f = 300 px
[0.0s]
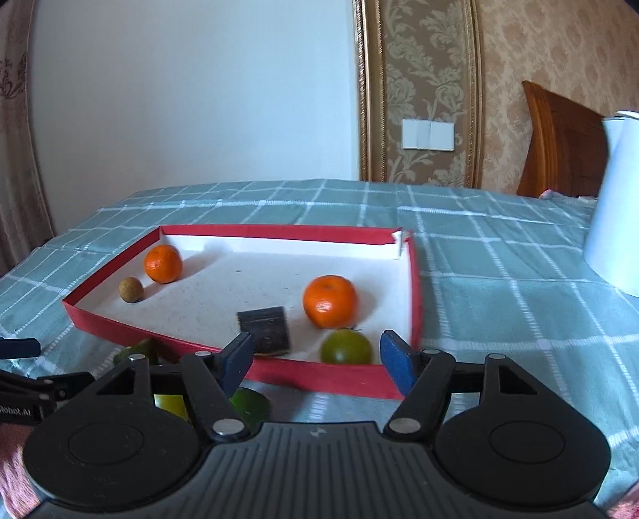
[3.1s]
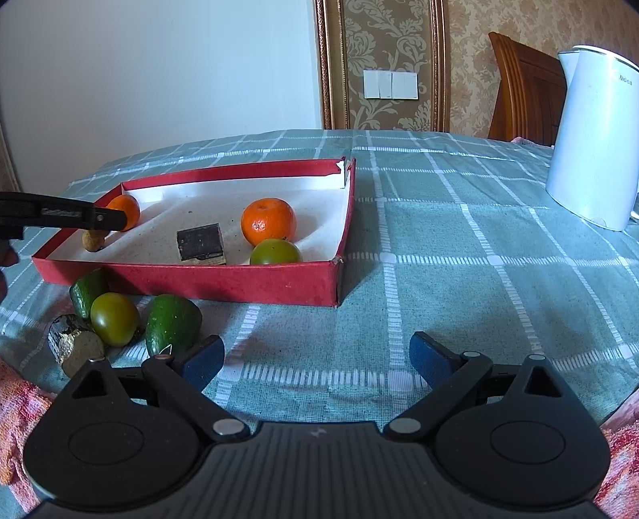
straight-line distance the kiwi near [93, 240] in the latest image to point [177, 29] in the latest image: 0.81 metres.
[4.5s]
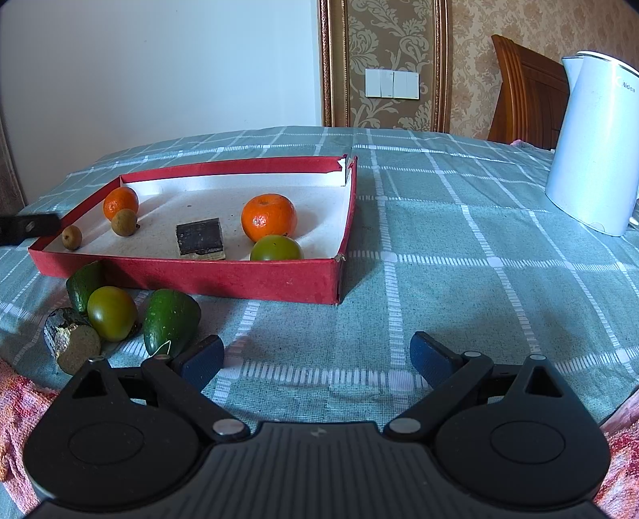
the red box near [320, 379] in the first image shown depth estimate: 0.17 metres.
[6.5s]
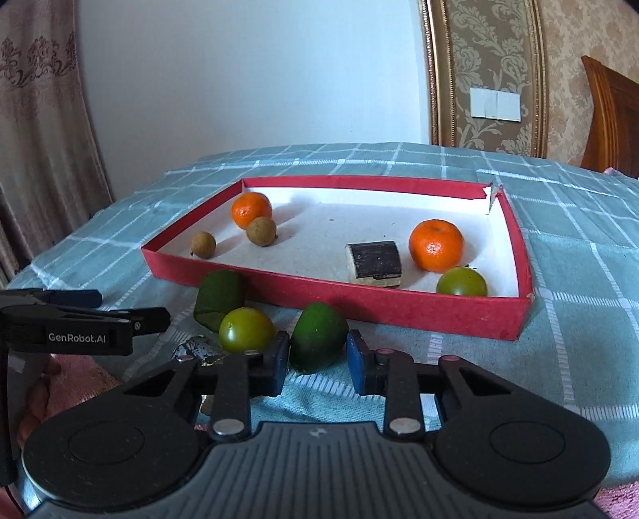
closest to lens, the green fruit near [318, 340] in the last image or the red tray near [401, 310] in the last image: The green fruit.
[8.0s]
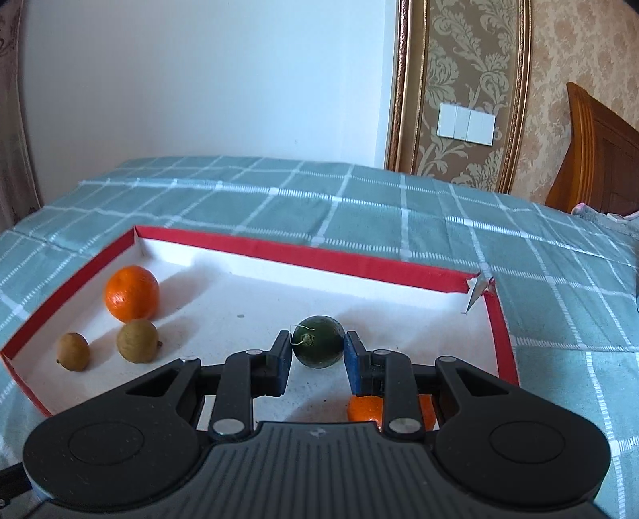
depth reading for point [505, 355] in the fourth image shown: 0.15 metres.
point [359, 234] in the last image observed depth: 0.33 metres.
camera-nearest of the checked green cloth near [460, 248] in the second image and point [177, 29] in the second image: The checked green cloth near [460, 248] in the second image.
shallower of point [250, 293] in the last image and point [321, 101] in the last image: Point [250, 293] in the last image.
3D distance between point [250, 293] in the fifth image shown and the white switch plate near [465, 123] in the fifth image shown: 0.73 metres.
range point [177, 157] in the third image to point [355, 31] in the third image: 0.61 metres.
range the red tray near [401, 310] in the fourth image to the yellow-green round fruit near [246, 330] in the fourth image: 0.09 metres.
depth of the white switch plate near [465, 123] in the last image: 0.67 metres.
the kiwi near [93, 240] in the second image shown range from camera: 0.25 metres.
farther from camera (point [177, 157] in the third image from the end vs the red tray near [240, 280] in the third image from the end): Point [177, 157] in the third image from the end.
